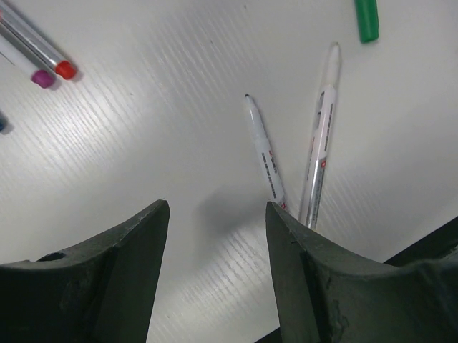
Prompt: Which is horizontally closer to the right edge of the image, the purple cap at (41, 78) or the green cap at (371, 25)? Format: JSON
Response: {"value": "the green cap"}

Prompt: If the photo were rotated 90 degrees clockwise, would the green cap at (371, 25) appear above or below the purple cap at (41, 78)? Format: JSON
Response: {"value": "below"}

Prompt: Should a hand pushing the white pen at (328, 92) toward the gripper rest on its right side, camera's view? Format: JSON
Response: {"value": "yes"}

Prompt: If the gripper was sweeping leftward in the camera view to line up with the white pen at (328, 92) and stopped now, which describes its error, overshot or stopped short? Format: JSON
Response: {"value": "overshot"}

